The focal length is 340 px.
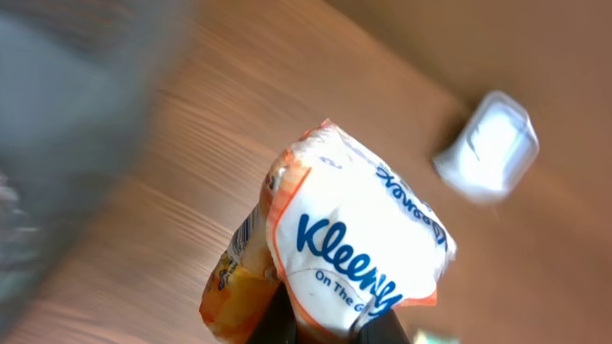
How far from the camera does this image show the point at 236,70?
481 millimetres

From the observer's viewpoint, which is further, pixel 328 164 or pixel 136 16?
pixel 136 16

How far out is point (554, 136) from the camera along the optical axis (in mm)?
548

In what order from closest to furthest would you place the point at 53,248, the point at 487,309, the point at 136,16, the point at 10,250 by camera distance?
the point at 10,250, the point at 53,248, the point at 136,16, the point at 487,309

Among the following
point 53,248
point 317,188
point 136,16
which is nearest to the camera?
point 317,188

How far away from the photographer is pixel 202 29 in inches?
18.73

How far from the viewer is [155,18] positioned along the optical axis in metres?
0.459

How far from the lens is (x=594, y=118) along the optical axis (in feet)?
1.574

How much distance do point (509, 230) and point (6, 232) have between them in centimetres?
70.2

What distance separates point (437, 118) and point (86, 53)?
0.513 m

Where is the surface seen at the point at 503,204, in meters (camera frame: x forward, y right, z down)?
(0.581, 0.343, 0.057)

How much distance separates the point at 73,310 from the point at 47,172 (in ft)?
0.522

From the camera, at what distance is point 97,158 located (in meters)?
0.386

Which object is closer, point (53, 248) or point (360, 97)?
point (53, 248)

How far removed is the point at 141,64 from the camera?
0.445 meters

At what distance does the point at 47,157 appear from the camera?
0.373 m

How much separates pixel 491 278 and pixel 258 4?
1.877 ft

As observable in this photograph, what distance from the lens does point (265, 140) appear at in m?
0.478

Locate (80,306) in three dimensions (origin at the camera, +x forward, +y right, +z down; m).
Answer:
(0.386, -0.259, 0.156)

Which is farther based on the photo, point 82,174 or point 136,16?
point 136,16

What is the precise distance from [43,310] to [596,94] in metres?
0.735

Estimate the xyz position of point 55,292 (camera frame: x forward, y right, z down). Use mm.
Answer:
(382, -285, 137)

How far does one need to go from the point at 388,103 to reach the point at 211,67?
27.5cm
